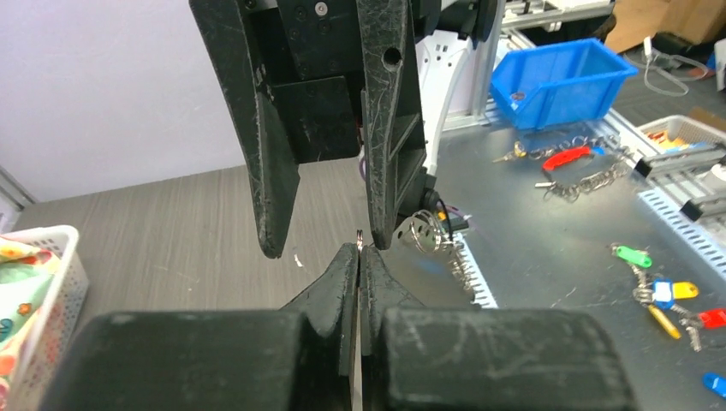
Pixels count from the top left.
| camera depth of the spot at (134,79) (centimeters) | 66.1 |
| the spot at (668,225) depth (centimeters) | 61.0 |
| camera range to the spot at (163,276) (centimeters) | 62.2 |
